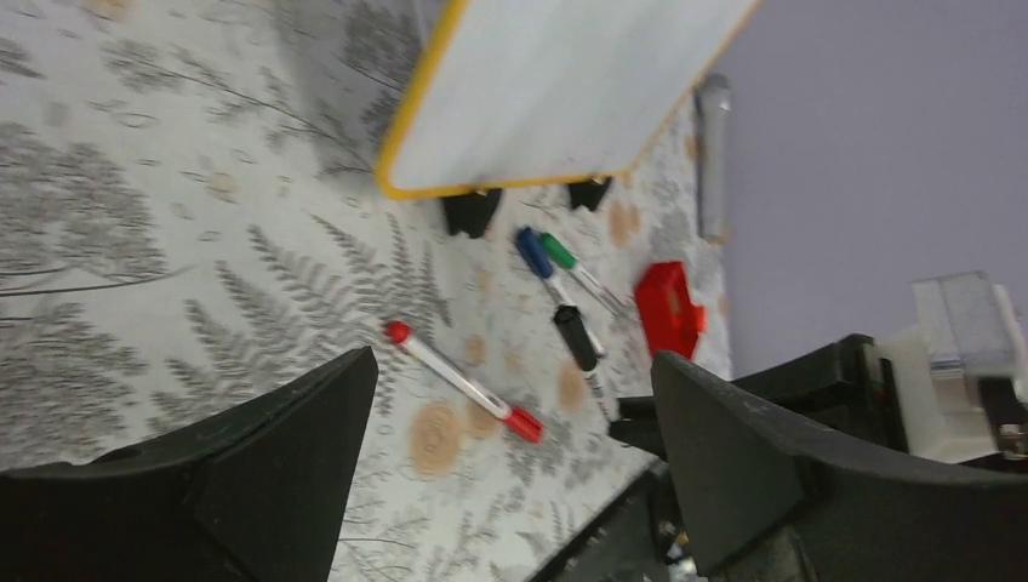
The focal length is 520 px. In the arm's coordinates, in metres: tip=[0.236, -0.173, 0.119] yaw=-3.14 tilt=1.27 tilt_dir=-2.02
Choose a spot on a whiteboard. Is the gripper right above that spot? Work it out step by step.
Whiteboard: pixel (550, 84)
Spot straight below the gripper: (289, 366)
Offset right in the image ≈ 0.084 m
Offset up in the image ≈ 0.142 m
Image right, in the arm's axes = (cos(yaw), sin(yaw)) = (cos(-3.14), sin(-3.14)) = (-1.000, -0.002)
Image up, in the arm's axes = (-sin(yaw), cos(yaw)) = (0.002, -1.000)
Move = offset right * image right + offset up * image up = 0.084 * (-1.000, -0.002) + 0.142 * (0.002, -1.000) = (-0.084, -0.142) m
New position = tip + move = (0.236, -0.173) + (-0.084, -0.142) = (0.152, -0.315) m
Length of the move = sqrt((-0.084)^2 + (-0.142)^2) = 0.165 m
Lined up (within 0.02 m)? 0.165 >= 0.02, so no
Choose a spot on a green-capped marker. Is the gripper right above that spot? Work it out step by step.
Green-capped marker: pixel (565, 260)
Spot straight below the gripper: (289, 366)
Offset right in the image ≈ 0.206 m
Offset up in the image ≈ 0.084 m
Image right, in the arm's axes = (cos(yaw), sin(yaw)) = (cos(-3.14), sin(-3.14)) = (-1.000, -0.002)
Image up, in the arm's axes = (-sin(yaw), cos(yaw)) = (0.002, -1.000)
Move = offset right * image right + offset up * image up = 0.206 * (-1.000, -0.002) + 0.084 * (0.002, -1.000) = (-0.206, -0.084) m
New position = tip + move = (0.236, -0.173) + (-0.206, -0.084) = (0.030, -0.257) m
Length of the move = sqrt((-0.206)^2 + (-0.084)^2) = 0.222 m
Lined up (within 0.02 m)? 0.222 >= 0.02, so no
